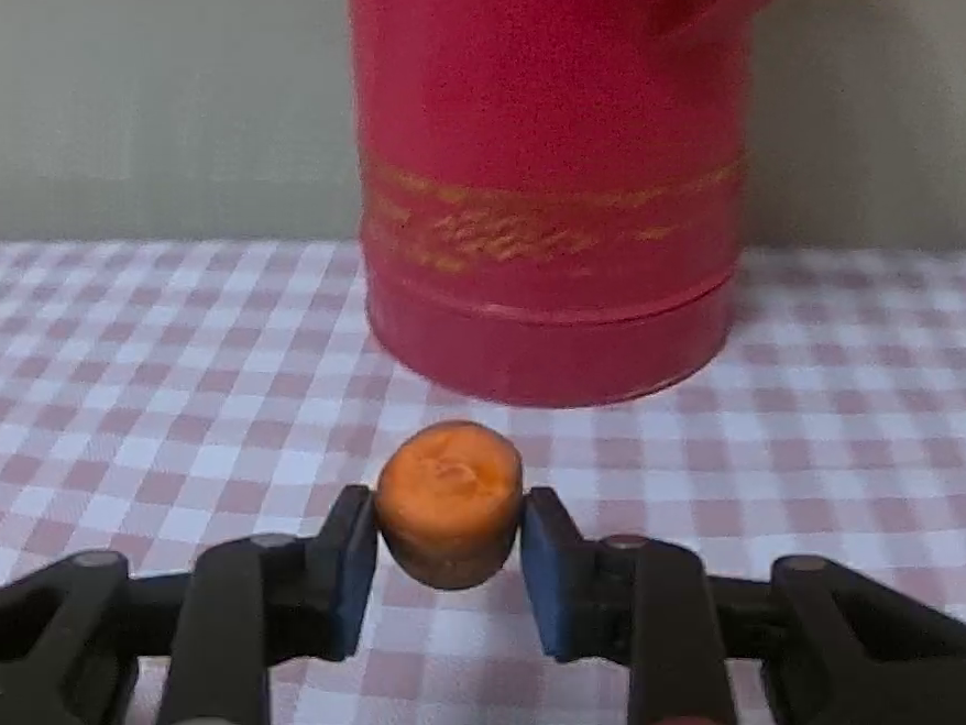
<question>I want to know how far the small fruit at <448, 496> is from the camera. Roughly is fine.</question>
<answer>Approx. 5 inches</answer>
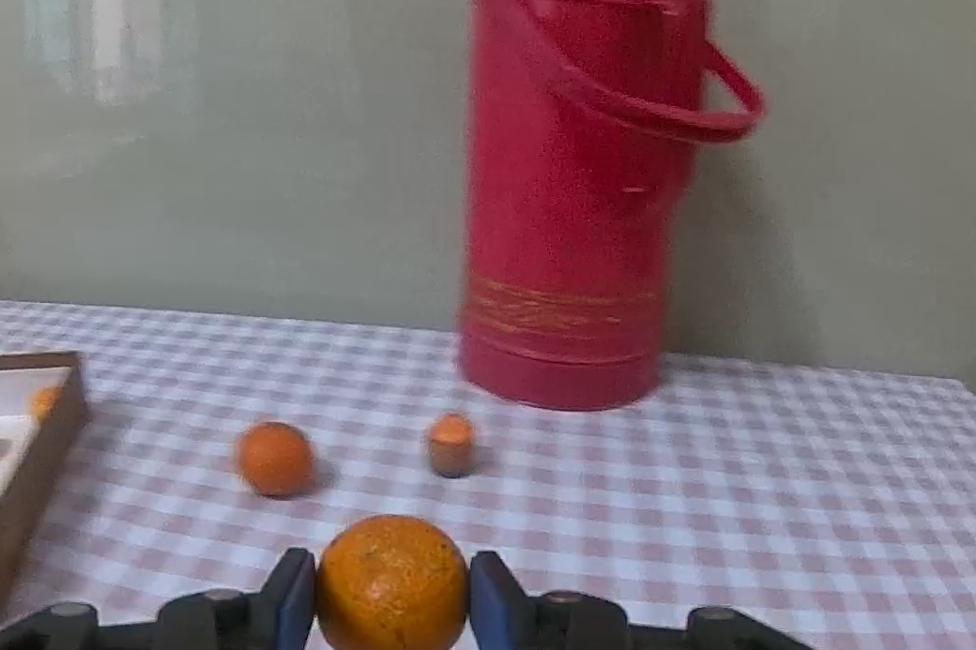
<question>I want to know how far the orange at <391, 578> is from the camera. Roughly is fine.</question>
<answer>Approx. 5 inches</answer>
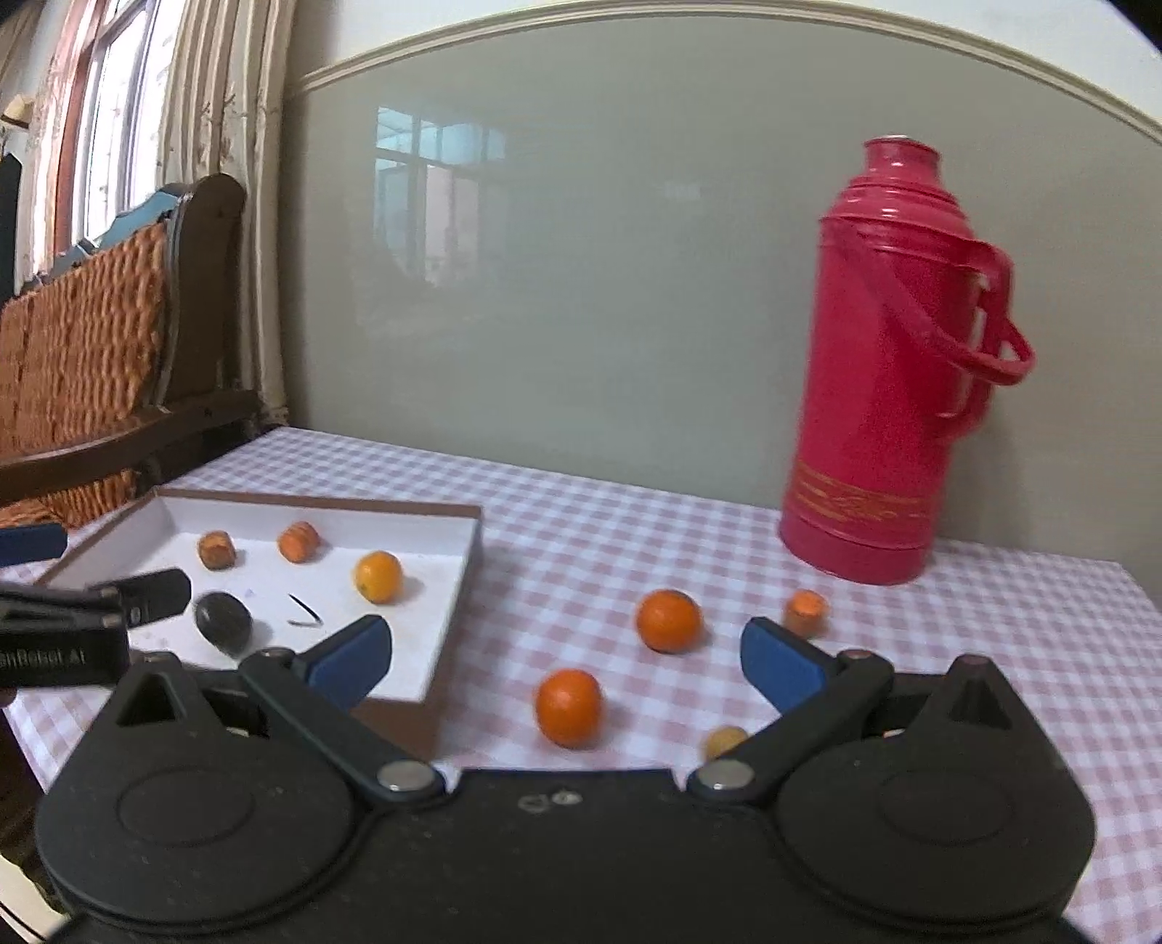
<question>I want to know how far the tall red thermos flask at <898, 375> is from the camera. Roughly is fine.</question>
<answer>Approx. 14 inches</answer>
